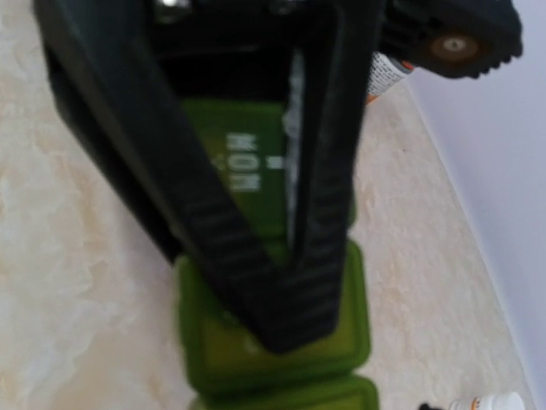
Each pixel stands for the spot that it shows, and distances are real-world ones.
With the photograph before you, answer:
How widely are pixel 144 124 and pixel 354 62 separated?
41 millimetres

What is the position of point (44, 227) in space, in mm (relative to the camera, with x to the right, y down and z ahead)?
(-114, 11, 205)

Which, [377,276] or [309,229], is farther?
[377,276]

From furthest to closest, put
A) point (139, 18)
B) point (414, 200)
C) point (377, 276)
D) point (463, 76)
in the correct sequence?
point (414, 200) > point (377, 276) > point (463, 76) > point (139, 18)

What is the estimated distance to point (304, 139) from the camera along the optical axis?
0.084m

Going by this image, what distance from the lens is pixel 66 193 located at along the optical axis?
220mm

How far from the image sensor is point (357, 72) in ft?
0.266

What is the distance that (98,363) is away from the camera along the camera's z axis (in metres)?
0.195

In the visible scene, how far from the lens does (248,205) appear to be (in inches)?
3.36

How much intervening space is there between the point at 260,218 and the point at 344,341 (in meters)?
0.031

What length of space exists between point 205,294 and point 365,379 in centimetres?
3.9

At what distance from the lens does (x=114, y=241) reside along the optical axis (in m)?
0.228

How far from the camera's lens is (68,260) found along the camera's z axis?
0.679 feet

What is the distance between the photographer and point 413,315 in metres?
0.374

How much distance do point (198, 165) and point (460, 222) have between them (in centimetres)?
51.2

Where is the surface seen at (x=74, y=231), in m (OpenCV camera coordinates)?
(-0.102, 0.014, 0.215)

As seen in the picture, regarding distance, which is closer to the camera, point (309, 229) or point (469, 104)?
point (309, 229)

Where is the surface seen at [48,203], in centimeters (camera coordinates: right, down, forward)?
(-11.5, -0.1, 21.2)

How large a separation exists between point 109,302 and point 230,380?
15.2 cm

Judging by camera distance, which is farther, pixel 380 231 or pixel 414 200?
pixel 414 200

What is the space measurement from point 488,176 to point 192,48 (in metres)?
0.566

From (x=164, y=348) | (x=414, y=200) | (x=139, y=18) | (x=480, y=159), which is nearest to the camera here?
(x=139, y=18)

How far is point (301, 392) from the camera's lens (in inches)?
3.37
